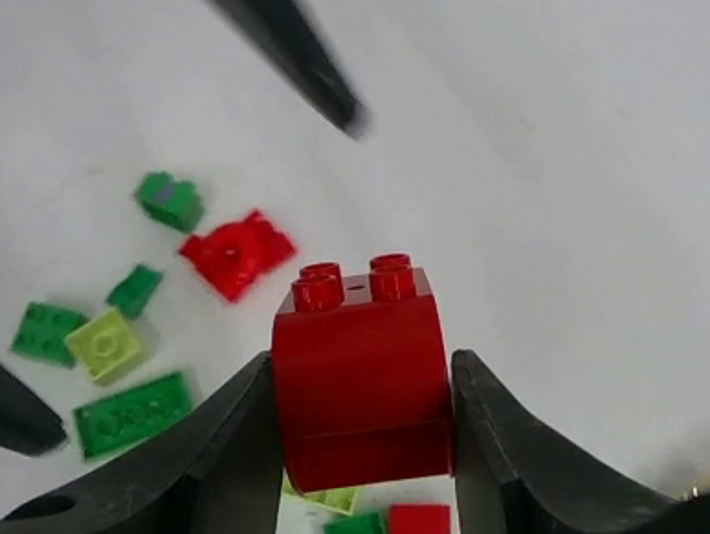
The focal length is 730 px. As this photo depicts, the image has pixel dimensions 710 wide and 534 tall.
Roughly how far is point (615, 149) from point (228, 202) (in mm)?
254

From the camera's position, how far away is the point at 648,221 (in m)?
0.449

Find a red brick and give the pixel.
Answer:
(356, 360)

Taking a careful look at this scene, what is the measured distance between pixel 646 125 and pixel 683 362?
161 millimetres

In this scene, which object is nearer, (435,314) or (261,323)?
(435,314)

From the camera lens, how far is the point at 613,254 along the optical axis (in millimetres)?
442

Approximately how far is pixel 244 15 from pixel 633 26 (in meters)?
0.433

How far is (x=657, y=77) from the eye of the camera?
0.485 meters

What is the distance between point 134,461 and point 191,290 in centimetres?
36.3

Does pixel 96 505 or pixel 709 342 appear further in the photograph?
pixel 709 342

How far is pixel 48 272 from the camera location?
1.496ft

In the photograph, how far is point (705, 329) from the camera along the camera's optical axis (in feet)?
1.386

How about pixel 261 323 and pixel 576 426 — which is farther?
pixel 261 323

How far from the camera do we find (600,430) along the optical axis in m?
0.405

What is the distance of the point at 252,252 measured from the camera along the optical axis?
432 mm

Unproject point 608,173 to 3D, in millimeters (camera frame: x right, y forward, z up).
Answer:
(164, 462, 61)

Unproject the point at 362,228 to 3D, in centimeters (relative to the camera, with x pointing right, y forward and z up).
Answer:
(0.5, 45.6, 2.4)

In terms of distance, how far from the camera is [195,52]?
0.509 meters
